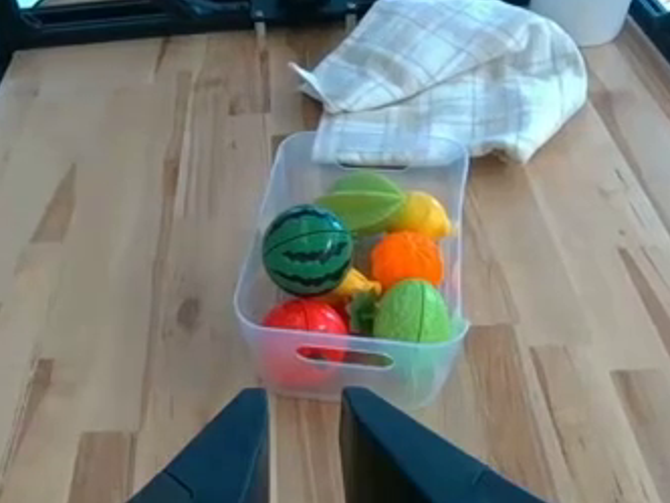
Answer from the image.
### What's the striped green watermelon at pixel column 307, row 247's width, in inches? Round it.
2 inches

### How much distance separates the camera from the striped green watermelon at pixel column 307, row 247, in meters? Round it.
0.41 meters

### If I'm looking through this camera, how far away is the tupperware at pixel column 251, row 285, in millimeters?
463 millimeters

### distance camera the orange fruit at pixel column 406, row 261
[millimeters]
449 millimeters

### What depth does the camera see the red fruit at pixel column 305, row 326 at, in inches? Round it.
16 inches

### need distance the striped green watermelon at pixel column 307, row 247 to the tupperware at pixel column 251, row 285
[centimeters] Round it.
7 centimeters

